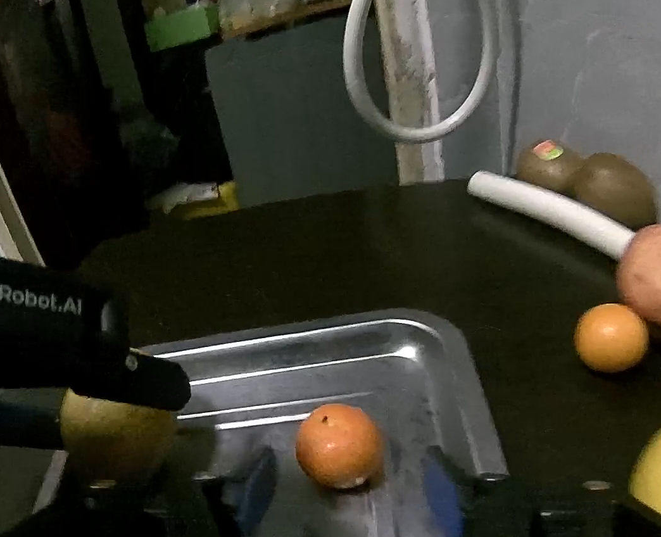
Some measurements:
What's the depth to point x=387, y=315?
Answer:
around 9.4 in
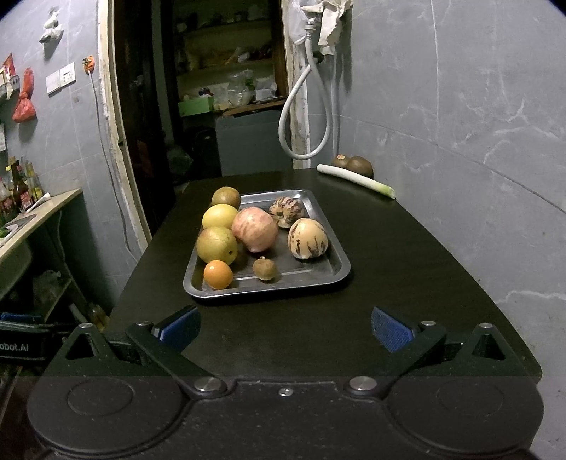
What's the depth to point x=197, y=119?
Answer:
around 74.1 in
